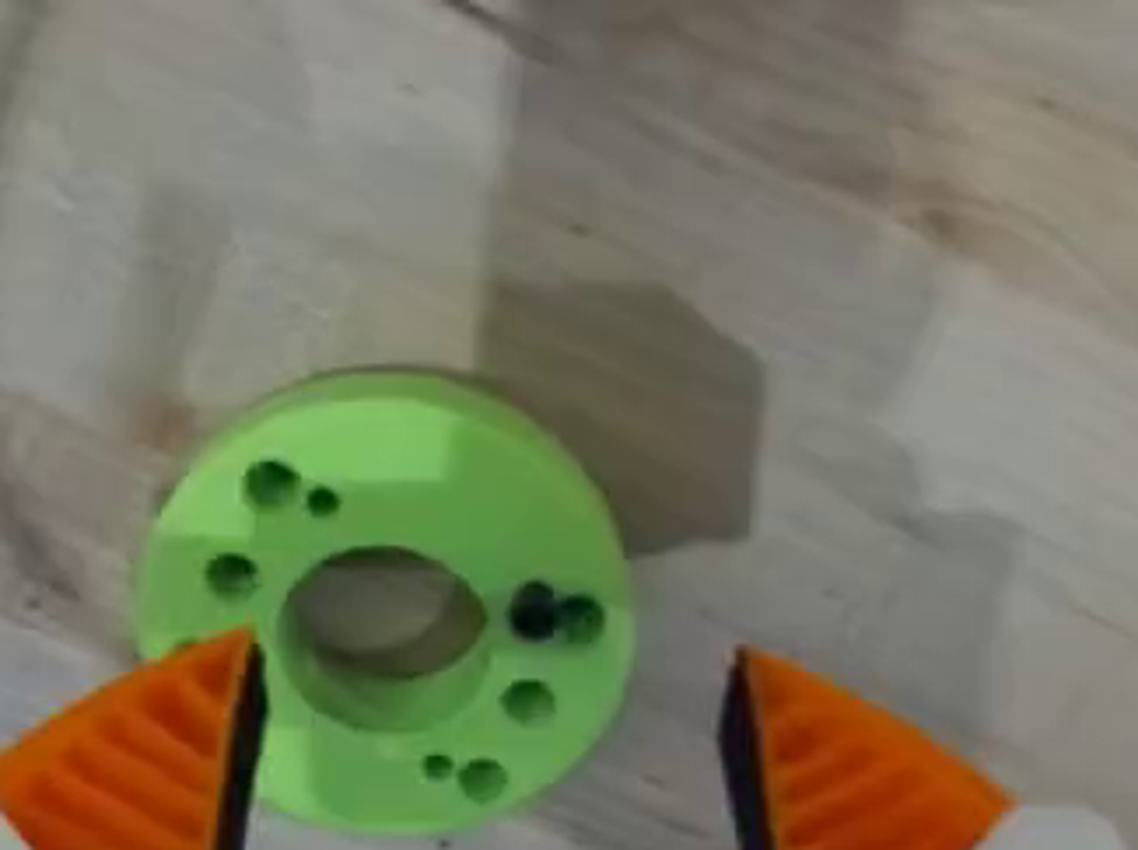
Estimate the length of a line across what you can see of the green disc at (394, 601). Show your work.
Physical size ≈ 8.8 cm
Endpoints: (241, 416), (547, 785)
Size in the image = sqrt((547 - 241)^2 + (785 - 416)^2) = 479 px
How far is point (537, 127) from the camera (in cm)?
20.6
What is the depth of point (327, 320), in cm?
22.1
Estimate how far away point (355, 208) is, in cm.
21.2
